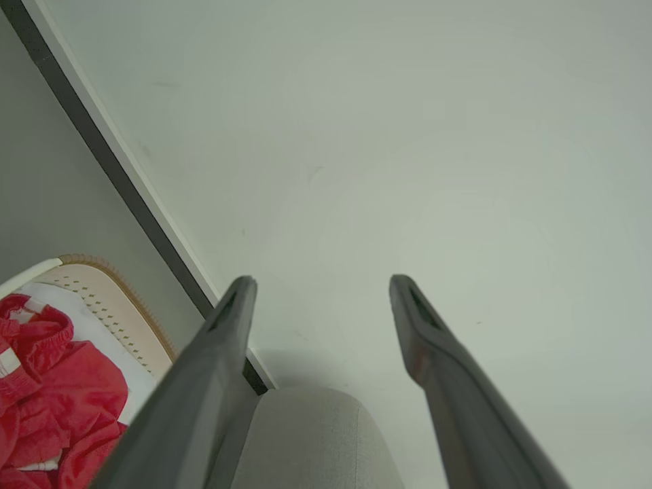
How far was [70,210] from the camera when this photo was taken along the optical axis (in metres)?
0.524

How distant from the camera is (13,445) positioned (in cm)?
27.1

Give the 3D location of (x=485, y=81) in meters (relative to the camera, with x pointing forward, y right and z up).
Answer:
(0.486, 0.228, 0.233)

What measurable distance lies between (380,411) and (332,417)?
12.48 inches

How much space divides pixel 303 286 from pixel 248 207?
20.4 cm

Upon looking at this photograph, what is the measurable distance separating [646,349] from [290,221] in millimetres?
804

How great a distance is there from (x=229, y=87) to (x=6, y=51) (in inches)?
13.42

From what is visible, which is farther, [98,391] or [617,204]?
[617,204]

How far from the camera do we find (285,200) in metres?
0.607

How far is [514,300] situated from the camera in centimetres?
67.2

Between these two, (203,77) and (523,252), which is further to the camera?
(523,252)

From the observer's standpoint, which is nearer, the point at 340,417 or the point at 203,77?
the point at 203,77

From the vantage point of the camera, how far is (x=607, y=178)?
0.535 metres

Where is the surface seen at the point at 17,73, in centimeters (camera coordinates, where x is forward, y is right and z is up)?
(48.6, -47.2, 26.3)

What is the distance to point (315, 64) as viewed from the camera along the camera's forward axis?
49.4 centimetres

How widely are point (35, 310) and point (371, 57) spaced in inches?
21.19

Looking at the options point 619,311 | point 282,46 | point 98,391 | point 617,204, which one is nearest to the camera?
point 98,391

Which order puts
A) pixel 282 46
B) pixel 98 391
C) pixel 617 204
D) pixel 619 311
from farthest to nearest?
pixel 619 311
pixel 617 204
pixel 282 46
pixel 98 391

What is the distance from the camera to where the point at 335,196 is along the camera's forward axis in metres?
0.594

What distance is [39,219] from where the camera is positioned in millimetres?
472

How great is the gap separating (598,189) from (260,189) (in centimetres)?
56.3

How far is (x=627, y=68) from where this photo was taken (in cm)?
45.9

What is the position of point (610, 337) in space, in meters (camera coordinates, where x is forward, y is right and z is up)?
(0.693, 0.599, -0.197)
